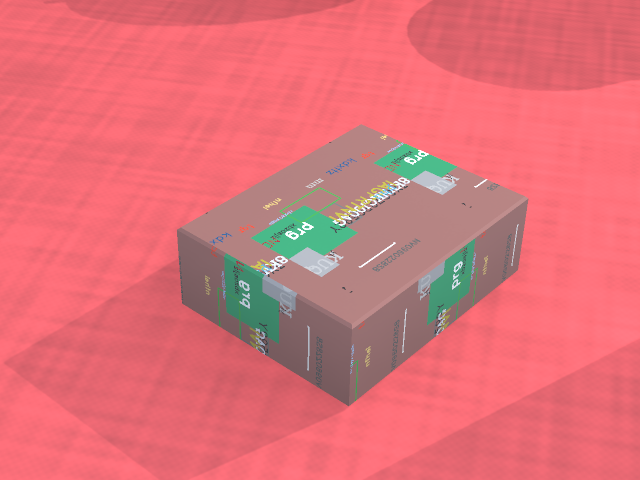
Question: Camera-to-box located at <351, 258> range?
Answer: 11.8 inches

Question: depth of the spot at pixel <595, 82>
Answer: 17.5 inches

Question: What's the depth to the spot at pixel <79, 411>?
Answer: 11.5 inches

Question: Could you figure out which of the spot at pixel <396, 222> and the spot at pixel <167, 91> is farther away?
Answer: The spot at pixel <167, 91>

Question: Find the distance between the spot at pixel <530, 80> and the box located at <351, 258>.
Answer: 7.0 inches

